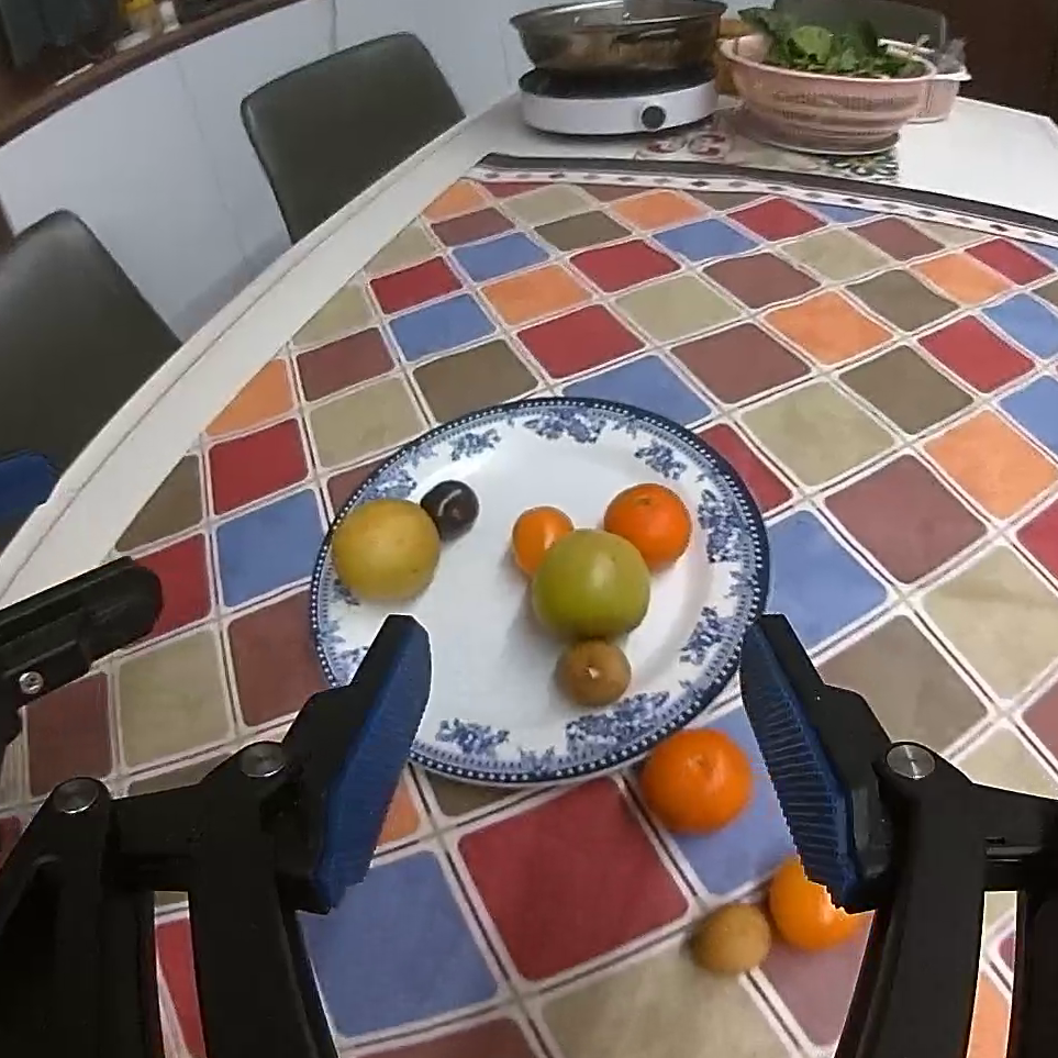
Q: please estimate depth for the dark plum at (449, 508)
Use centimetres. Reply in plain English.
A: Around 32cm.
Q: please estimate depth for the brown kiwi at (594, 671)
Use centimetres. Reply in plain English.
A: Around 25cm.
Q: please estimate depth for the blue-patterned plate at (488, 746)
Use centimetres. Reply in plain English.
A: Around 25cm.
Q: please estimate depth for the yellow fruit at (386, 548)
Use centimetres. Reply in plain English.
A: Around 29cm.
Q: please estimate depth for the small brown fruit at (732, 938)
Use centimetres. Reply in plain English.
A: Around 17cm.
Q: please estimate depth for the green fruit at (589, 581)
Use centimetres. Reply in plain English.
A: Around 26cm.
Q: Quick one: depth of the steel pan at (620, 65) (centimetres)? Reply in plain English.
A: Roughly 66cm.
